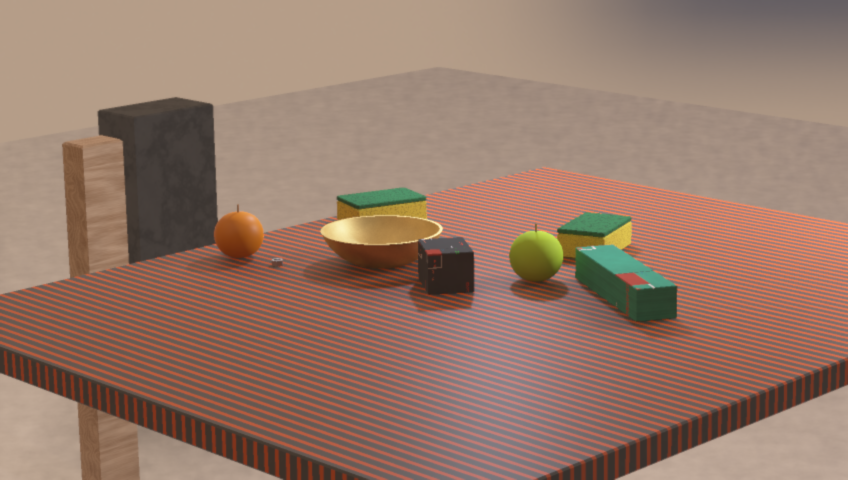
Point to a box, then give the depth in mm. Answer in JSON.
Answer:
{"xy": [446, 265], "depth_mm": 2256}

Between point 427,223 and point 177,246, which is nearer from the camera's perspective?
point 427,223

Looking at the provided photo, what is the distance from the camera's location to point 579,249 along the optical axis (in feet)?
7.556

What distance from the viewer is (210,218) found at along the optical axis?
16.873ft

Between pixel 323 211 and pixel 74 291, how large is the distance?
3861mm

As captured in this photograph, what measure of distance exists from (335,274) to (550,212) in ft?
1.323

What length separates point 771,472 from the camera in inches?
155.01

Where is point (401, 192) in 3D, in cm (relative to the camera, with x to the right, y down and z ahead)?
(-2.9, -6.2, 262.3)

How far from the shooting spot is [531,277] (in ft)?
7.519

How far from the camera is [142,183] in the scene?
4.970m

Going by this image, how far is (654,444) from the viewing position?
180.7cm

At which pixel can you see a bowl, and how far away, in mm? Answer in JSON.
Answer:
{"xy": [379, 232], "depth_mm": 2459}

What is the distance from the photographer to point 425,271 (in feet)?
7.453

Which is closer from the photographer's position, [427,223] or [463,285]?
[463,285]

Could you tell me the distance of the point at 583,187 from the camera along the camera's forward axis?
2.784 metres

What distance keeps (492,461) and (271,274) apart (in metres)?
0.678

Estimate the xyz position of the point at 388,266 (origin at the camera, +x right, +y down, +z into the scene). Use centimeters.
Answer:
(-4.2, 3.1, 236.4)

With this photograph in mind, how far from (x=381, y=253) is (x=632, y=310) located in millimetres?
334

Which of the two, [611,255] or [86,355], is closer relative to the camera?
[86,355]
